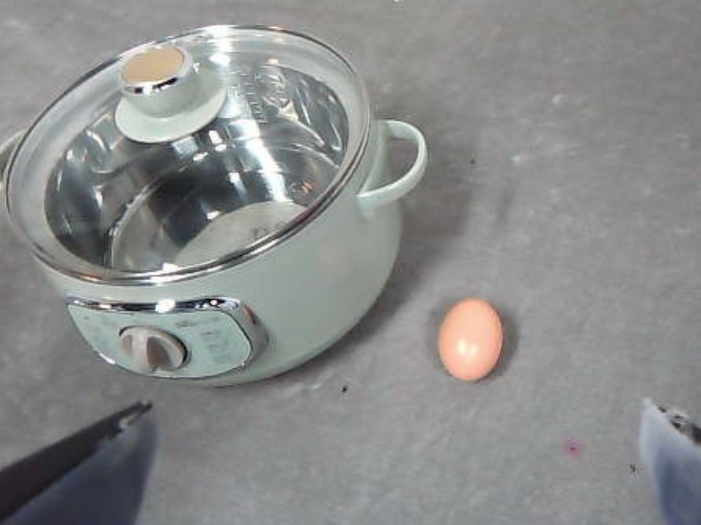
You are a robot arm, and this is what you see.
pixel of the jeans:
not in this picture
pixel of the pot:
<214, 272>
